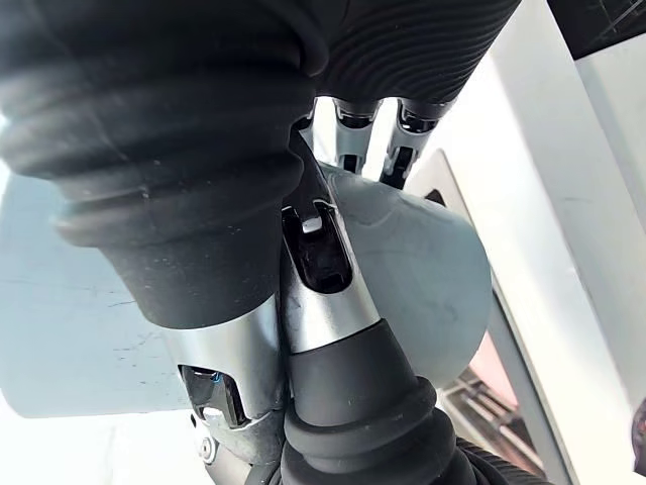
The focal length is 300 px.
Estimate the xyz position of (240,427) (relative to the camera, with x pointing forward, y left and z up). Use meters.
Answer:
(0.069, 0.017, -0.040)

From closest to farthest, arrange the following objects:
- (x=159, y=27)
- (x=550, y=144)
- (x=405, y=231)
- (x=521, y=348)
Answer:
(x=159, y=27), (x=405, y=231), (x=550, y=144), (x=521, y=348)

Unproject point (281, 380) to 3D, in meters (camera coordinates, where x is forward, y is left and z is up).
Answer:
(0.070, 0.008, -0.029)

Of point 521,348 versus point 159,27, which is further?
point 521,348

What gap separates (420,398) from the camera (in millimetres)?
62

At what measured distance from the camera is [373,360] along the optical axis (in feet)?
0.204

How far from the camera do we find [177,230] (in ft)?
0.170

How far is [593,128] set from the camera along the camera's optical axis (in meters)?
0.163

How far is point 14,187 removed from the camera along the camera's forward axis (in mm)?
71

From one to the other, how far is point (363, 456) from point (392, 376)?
0.016 metres

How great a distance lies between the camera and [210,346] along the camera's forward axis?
64 mm

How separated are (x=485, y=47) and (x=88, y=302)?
0.114 metres

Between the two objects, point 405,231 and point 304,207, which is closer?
point 304,207

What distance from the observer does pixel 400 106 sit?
0.113 m

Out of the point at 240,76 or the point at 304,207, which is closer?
the point at 240,76

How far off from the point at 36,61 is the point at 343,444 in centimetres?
7.7

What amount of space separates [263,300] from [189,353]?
0.77 inches

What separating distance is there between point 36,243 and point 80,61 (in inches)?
2.10

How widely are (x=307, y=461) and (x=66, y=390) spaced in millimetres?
63

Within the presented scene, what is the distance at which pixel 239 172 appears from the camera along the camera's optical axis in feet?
0.169

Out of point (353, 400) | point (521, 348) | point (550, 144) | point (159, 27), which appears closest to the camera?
point (159, 27)

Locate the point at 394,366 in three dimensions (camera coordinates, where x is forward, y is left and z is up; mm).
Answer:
(63, -16, -23)

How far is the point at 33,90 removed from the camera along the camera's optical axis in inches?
1.59
